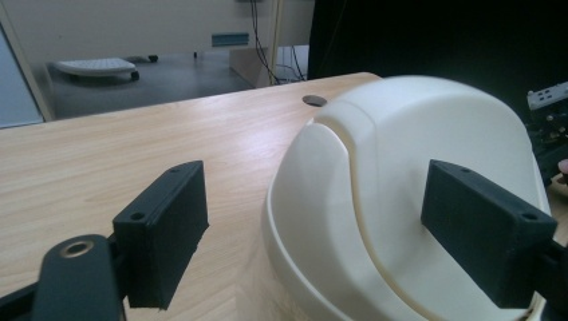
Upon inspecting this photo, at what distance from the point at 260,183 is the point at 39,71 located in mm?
1463

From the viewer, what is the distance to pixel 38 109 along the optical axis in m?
1.201

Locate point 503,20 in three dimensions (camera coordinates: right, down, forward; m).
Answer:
(0.661, -0.424, 0.872)

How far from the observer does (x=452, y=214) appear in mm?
84

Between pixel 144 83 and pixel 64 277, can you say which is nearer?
pixel 64 277

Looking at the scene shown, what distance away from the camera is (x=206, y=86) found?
70.68 inches

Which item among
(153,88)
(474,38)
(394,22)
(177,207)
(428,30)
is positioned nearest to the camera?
(177,207)

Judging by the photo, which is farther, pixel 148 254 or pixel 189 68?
pixel 189 68

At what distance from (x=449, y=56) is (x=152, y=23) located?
1.218 m

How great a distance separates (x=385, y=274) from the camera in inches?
4.37

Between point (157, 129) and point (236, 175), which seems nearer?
point (236, 175)

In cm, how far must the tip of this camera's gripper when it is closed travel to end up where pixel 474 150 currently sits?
8.3

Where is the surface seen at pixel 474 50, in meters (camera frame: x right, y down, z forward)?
(0.633, -0.368, 0.958)

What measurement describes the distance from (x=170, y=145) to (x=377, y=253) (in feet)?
1.129

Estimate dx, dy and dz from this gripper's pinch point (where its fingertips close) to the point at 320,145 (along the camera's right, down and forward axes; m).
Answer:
(0.006, -0.014, 0.009)

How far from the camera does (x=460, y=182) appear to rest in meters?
0.081

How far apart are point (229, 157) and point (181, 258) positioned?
0.315 meters

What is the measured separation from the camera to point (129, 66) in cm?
169.3

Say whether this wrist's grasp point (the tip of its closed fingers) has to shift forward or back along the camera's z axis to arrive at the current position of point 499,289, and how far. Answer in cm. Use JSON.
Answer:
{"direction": "back", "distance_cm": 4.6}

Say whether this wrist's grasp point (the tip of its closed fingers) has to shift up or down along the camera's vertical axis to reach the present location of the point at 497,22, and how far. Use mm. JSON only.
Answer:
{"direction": "up", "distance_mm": 433}

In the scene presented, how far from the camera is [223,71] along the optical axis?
199.8 centimetres

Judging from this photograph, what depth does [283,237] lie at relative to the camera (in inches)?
4.88

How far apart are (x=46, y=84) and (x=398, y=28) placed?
1.607 metres

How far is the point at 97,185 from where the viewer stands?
320 mm

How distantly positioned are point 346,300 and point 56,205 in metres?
0.312

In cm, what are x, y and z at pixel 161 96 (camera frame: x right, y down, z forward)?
(-68.4, -35.6, 161.4)

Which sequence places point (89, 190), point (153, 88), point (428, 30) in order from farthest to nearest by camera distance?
1. point (153, 88)
2. point (428, 30)
3. point (89, 190)
